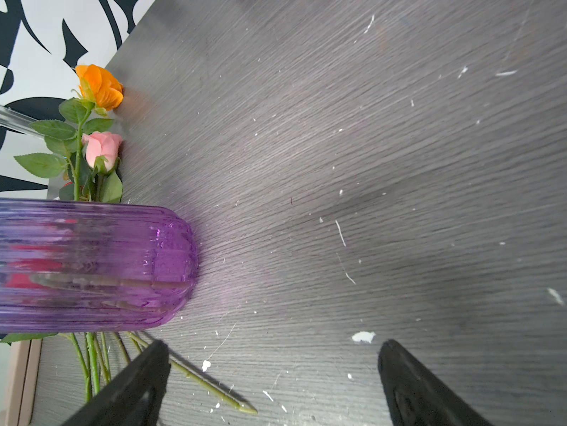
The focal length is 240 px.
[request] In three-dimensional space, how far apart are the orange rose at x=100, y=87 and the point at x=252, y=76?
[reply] 12.3 inches
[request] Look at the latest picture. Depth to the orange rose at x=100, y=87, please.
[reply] 14.9 inches
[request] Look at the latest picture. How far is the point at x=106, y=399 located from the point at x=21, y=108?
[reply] 34.0 inches
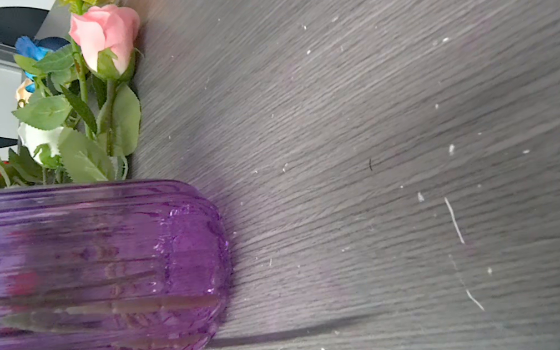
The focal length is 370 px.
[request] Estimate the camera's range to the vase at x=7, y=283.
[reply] 7.3 inches
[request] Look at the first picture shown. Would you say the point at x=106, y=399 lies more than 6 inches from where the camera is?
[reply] No
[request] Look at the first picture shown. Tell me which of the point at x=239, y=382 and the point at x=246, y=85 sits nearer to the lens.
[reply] The point at x=239, y=382
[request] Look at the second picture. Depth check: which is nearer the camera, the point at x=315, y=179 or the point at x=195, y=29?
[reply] The point at x=315, y=179
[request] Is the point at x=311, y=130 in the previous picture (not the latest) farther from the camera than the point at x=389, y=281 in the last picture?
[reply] Yes
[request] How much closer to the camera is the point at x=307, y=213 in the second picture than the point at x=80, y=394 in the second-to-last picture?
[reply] 5.0 inches
